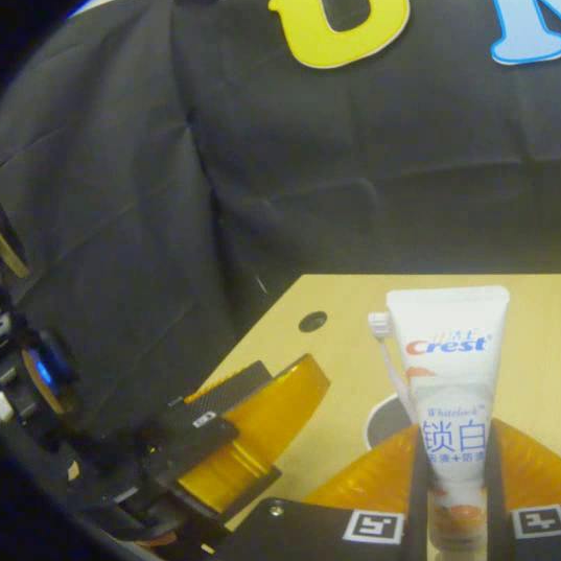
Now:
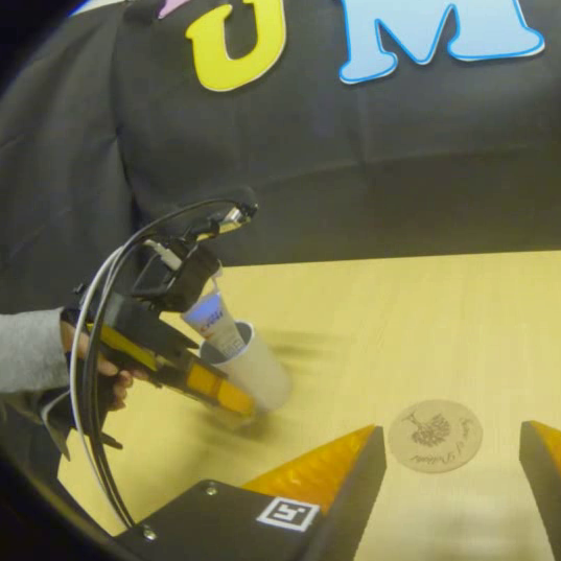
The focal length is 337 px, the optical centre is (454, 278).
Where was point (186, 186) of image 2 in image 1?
[283, 180]
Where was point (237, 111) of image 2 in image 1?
[349, 91]
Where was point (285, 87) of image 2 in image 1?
[414, 65]
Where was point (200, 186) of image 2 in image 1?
[300, 179]
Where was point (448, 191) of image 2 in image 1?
out of view
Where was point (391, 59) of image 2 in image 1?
[559, 41]
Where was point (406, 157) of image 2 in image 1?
out of view
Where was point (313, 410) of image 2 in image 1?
hidden
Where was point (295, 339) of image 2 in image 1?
hidden
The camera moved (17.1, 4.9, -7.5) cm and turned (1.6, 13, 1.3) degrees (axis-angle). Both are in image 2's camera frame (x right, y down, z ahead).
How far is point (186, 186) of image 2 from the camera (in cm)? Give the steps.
Match in image 1: (283, 180)
Lens distortion: too large to triangulate
Estimated depth ≈ 65.3 cm
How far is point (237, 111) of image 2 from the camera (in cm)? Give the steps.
Match in image 1: (349, 91)
Lens distortion: too large to triangulate
Estimated depth ≈ 54.0 cm
